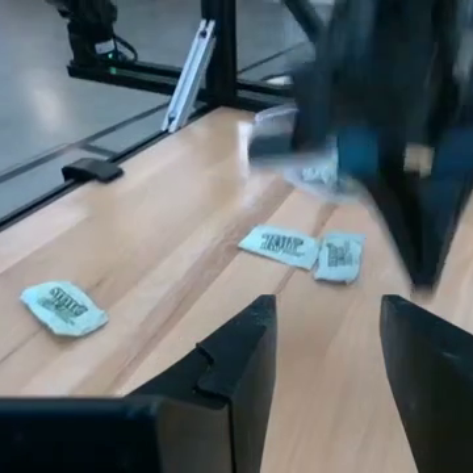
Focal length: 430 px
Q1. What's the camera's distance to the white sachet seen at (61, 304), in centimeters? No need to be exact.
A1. about 27 cm

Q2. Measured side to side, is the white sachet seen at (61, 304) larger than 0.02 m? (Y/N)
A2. Y

